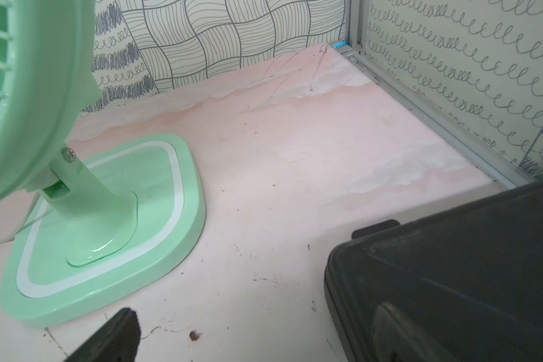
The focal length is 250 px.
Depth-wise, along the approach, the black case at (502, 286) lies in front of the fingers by 1.7 cm.
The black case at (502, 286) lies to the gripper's right.
